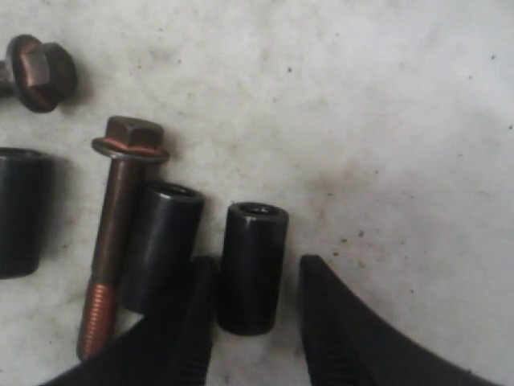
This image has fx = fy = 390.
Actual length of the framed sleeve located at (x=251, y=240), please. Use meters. It's about 0.037 m long.
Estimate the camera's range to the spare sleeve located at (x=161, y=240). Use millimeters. It's about 104 mm away.
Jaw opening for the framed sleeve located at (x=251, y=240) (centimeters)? The framed sleeve located at (x=251, y=240): about 1.7 cm.
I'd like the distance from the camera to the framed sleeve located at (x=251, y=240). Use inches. Roughly 4.1 in from the viewpoint.
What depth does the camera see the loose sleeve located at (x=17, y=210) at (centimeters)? Roughly 10.5 cm from the viewpoint.
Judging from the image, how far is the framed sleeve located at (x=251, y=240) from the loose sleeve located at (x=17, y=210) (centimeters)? They're about 6.3 cm apart.
